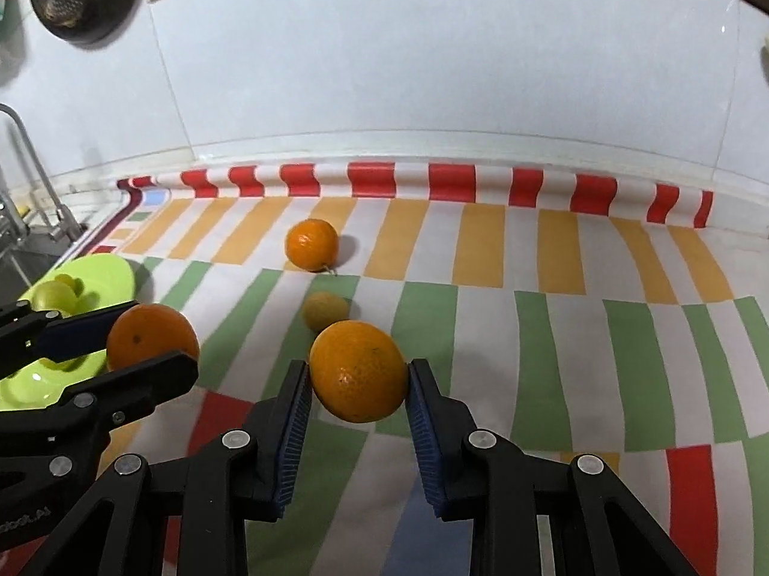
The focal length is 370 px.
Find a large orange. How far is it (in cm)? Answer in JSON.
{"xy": [357, 370], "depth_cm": 10.5}
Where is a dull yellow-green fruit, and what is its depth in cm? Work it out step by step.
Position in the image: (323, 308)
Edges: (303, 319), (344, 298)
Span in the image = √((344 - 303)² + (319 - 298)²) = 46 px
True span ≈ 2.9 cm
Distance = focal length · true span / span in the image = 370 · 2.9 / 46 = 23.3 cm
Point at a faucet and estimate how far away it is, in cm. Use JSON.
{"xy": [67, 224], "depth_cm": 41.9}
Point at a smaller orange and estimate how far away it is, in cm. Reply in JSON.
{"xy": [143, 332], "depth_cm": 12.5}
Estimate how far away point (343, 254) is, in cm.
29.6
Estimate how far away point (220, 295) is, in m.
0.28
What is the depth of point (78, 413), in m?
0.08
